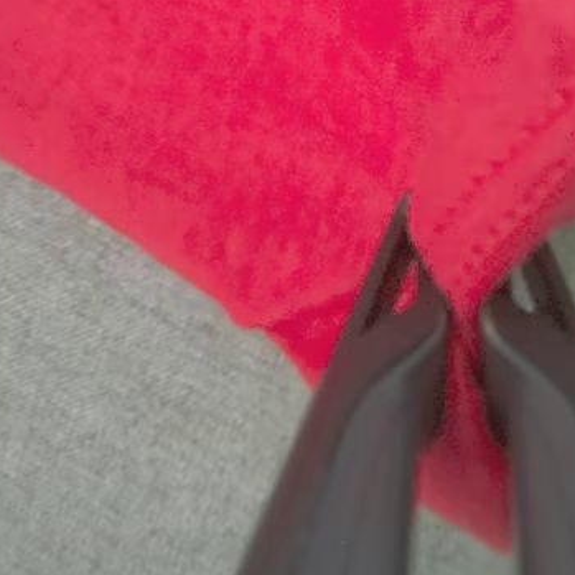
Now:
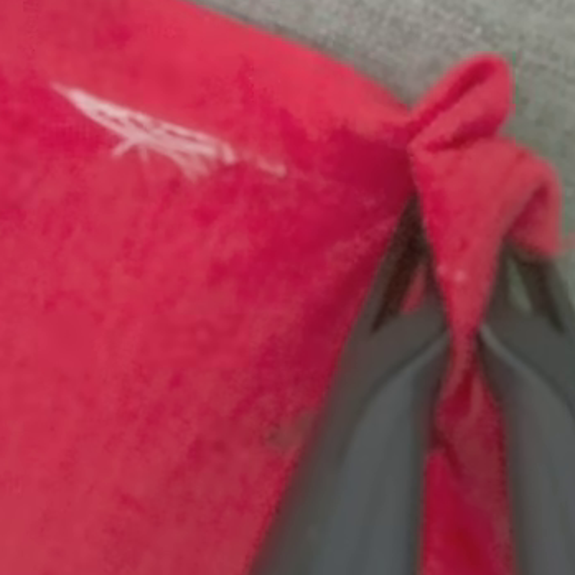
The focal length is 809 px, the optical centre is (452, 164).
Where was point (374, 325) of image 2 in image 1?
on the gripper
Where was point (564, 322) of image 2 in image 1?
on the gripper
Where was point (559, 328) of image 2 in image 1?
on the gripper
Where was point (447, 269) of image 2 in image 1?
moved
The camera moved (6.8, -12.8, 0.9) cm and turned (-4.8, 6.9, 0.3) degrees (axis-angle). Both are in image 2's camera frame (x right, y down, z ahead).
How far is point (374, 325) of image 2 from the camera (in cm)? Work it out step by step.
Same point in image 1: it moves with the camera, so can't triangulate
Depth by eye ~ 8.1 cm
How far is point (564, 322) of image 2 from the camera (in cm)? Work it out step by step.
Same point in image 1: it moves with the camera, so can't triangulate
Depth by eye ~ 8.0 cm
